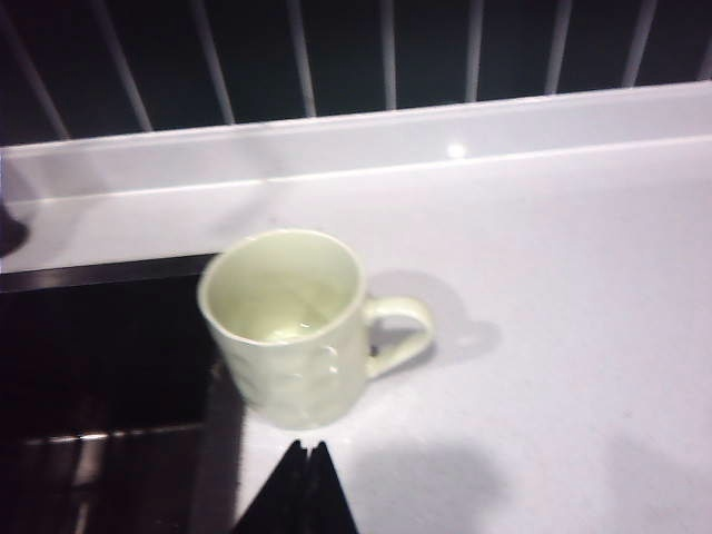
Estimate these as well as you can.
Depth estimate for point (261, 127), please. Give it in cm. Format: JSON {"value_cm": 48.4}
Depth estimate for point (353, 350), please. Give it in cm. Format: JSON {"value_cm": 27.8}
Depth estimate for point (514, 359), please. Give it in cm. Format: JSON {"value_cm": 33.9}
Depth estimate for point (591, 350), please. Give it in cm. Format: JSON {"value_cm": 34.1}
